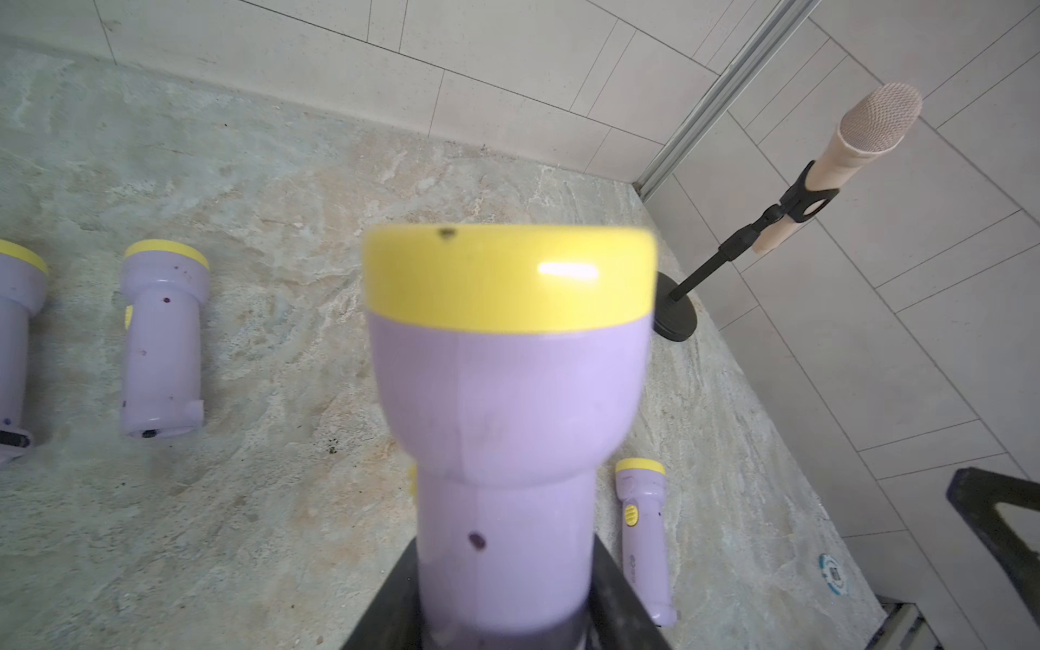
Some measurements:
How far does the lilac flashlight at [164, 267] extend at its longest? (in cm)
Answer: 12.5
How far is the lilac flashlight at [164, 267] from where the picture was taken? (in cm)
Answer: 24.3
